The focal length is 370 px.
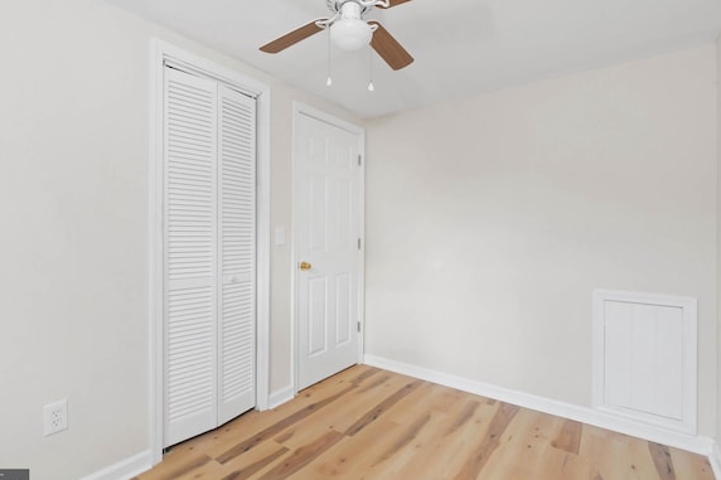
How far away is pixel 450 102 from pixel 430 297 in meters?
1.64

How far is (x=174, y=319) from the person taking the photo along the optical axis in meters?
2.03

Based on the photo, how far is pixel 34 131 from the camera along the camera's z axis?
4.87ft

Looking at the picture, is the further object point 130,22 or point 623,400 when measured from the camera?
point 623,400

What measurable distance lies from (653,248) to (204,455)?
2.88 m

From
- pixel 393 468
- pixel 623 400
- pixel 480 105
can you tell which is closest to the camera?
pixel 393 468

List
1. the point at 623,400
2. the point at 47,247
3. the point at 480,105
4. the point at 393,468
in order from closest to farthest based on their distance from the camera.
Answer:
the point at 47,247 → the point at 393,468 → the point at 623,400 → the point at 480,105

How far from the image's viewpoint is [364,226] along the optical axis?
3.53 metres

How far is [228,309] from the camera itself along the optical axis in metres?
2.33

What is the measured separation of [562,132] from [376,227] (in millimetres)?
1655

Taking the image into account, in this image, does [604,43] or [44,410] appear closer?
[44,410]

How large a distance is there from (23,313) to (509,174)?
2.93 m

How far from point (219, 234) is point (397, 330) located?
183 centimetres

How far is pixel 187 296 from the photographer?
82.1 inches

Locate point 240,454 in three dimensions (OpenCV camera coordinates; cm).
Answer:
(-67, 118, 205)

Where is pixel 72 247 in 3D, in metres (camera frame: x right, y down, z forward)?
(-1.30, 0.03, 1.61)

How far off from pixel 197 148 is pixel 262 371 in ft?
5.00

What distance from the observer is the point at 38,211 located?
59.2 inches

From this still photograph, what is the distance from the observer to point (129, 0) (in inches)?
66.0

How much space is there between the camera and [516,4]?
68.8 inches

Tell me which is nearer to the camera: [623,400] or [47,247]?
[47,247]

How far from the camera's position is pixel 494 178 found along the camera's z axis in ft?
9.33

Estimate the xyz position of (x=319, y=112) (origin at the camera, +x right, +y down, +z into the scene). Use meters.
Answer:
(-0.34, -1.04, 2.95)
